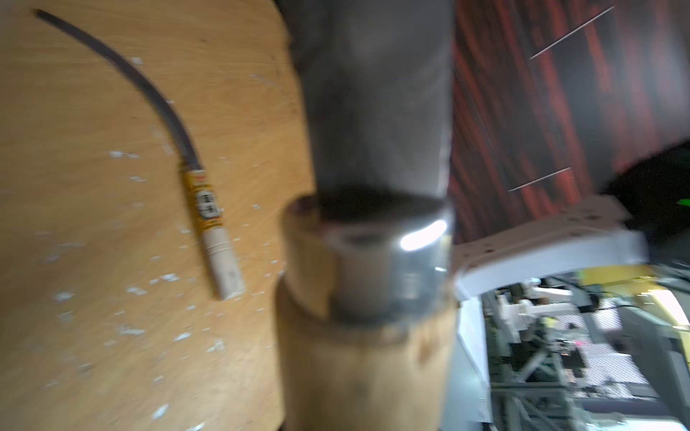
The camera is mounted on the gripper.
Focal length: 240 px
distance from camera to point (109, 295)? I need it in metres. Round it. 0.18
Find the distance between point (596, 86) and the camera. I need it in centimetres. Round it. 43
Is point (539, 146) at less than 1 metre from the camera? Yes.
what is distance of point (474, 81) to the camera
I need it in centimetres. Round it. 49
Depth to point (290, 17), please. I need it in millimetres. 63
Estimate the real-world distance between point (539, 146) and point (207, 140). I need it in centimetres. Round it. 60
